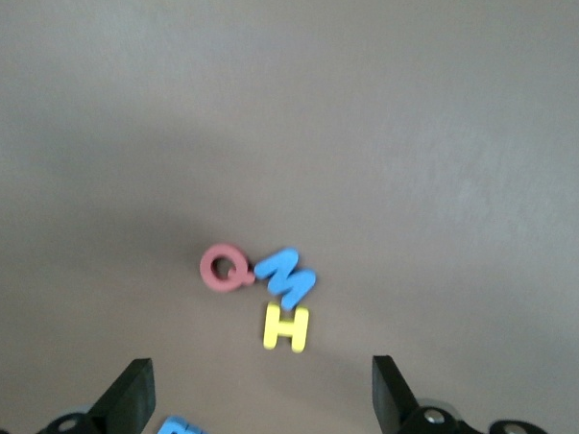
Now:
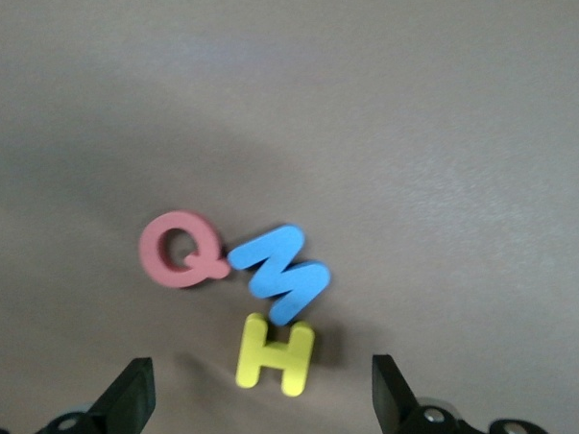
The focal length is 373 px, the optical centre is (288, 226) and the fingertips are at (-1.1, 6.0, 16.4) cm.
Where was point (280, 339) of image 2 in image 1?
[288, 317]
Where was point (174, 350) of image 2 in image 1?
[222, 328]
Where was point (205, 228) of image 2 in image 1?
[238, 253]
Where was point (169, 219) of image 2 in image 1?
[216, 249]
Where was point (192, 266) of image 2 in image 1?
[232, 278]
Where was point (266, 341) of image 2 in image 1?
[280, 319]
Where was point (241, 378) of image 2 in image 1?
[266, 343]
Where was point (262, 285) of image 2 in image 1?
[274, 287]
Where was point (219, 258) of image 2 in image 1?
[247, 272]
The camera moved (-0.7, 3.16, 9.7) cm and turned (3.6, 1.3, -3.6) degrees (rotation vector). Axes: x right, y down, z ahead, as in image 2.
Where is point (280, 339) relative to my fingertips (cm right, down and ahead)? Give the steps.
In image 1: (288, 317)
Lens distortion: small
With the camera's turn undone = (288, 317) rotated by (-3.6, -1.3, 3.6) degrees = (273, 342)
Parallax in x = 273 - 280 = -7 px, too small to triangulate
Depth ≈ 16.5 cm
Right of the camera = (x - centre x) × depth / focal length = (280 - 288) × 16.5 / 373 = -0.4 cm
Down from the camera = (y - centre y) × depth / focal length = (339 - 226) × 16.5 / 373 = 5.0 cm
From the fingertips = (right, down, depth) - fingertips = (-0.4, 5.0, 16.5) - (-1.1, 6.0, 16.4) = (0.7, -1.0, 0.1) cm
Between the fingers? yes
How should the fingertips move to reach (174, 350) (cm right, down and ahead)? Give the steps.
In image 1: (222, 328)
Lens distortion: small
With the camera's turn undone = (222, 328) rotated by (-3.6, -1.3, 3.6) degrees = (205, 349)
Parallax in x = 205 - 174 = 31 px
Pixels from centre = 205 - 288 = -83 px
Depth = (focal length × move right - pixels from centre × move ahead) / parallax = (373 × (-0.7) - (-83) × 9.7) / 31 = (-261.1 - (-805.1)) / 31 = 544 / 31 = 17.5 cm
Right of the camera = (x - centre x) × depth / focal length = (174 - 288) × 17.5 / 373 = -5.3 cm
Down from the camera = (y - centre y) × depth / focal length = (350 - 226) × 17.5 / 373 = 5.8 cm
From the fingertips = (right, down, depth) - fingertips = (-5.3, 5.8, 17.5) - (-1.1, 6.0, 16.4) = (-4.2, -0.2, 1.1) cm
Between the fingers? maybe
